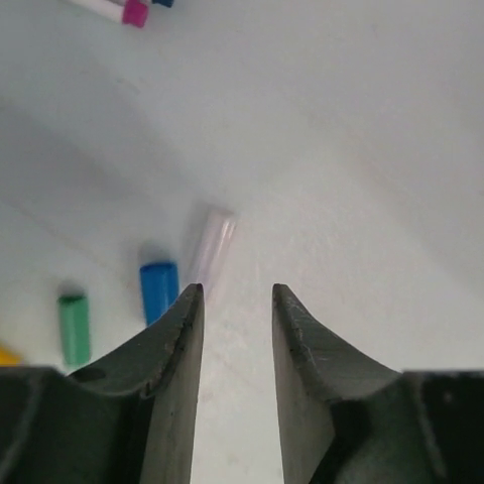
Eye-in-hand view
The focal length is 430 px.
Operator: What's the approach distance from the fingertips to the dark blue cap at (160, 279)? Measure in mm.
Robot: 22 millimeters
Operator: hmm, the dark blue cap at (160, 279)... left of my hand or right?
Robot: left
